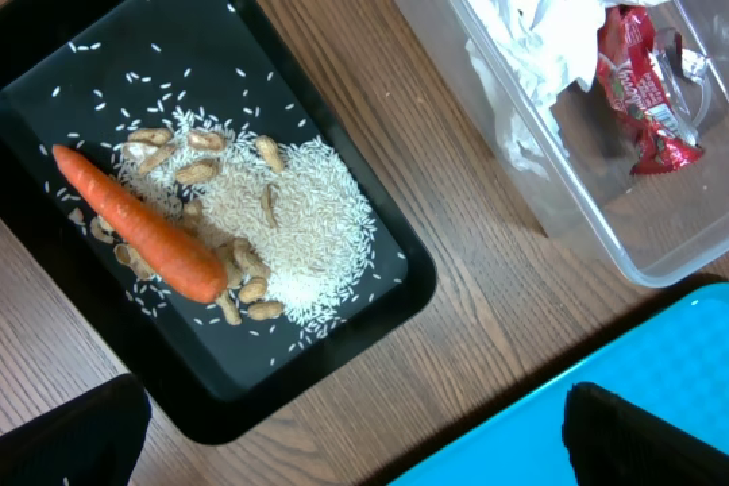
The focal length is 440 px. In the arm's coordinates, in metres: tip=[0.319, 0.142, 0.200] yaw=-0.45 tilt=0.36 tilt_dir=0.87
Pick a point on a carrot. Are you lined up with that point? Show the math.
Carrot: at (189, 267)
Going straight down, the gripper lands at: (329, 262)
Error right in the image ≈ -0.084 m
Error up in the image ≈ 0.001 m
Image right, in the arm's axes = (cos(yaw), sin(yaw)) = (cos(-0.45), sin(-0.45)) = (0.900, -0.435)
Image up, in the arm's axes = (-sin(yaw), cos(yaw)) = (0.435, 0.900)
Move = error right * image right + error up * image up = -0.084 * (0.900, -0.435) + 0.001 * (0.435, 0.900) = (-0.075, 0.037) m
Target = tip + move = (0.319, 0.142) + (-0.075, 0.037) = (0.244, 0.179) m
Distance to move = sqrt((-0.075)^2 + 0.037^2) = 0.084 m
Lined up (within 0.02 m)? 0.084 >= 0.02, so no
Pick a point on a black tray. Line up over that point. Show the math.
Black tray: at (213, 404)
Going straight down, the gripper lands at: (329, 262)
Error right in the image ≈ -0.079 m
Error up in the image ≈ -0.100 m
Image right, in the arm's axes = (cos(yaw), sin(yaw)) = (cos(-0.45), sin(-0.45)) = (0.900, -0.435)
Image up, in the arm's axes = (-sin(yaw), cos(yaw)) = (0.435, 0.900)
Move = error right * image right + error up * image up = -0.079 * (0.900, -0.435) + (-0.100) * (0.435, 0.900) = (-0.115, -0.056) m
Target = tip + move = (0.319, 0.142) + (-0.115, -0.056) = (0.204, 0.086) m
Distance to move = sqrt((-0.115)^2 + (-0.056)^2) = 0.128 m
Already lined up (within 0.02 m)? 0.128 >= 0.02, so no
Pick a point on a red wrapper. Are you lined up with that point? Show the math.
Red wrapper: at (628, 76)
Going straight down, the gripper lands at: (329, 262)
Error right in the image ≈ 0.172 m
Error up in the image ≈ 0.116 m
Image right, in the arm's axes = (cos(yaw), sin(yaw)) = (cos(-0.45), sin(-0.45)) = (0.900, -0.435)
Image up, in the arm's axes = (-sin(yaw), cos(yaw)) = (0.435, 0.900)
Move = error right * image right + error up * image up = 0.172 * (0.900, -0.435) + 0.116 * (0.435, 0.900) = (0.205, 0.030) m
Target = tip + move = (0.319, 0.142) + (0.205, 0.030) = (0.524, 0.172) m
Distance to move = sqrt(0.205^2 + 0.030^2) = 0.207 m
Lined up (within 0.02 m)? 0.207 >= 0.02, so no
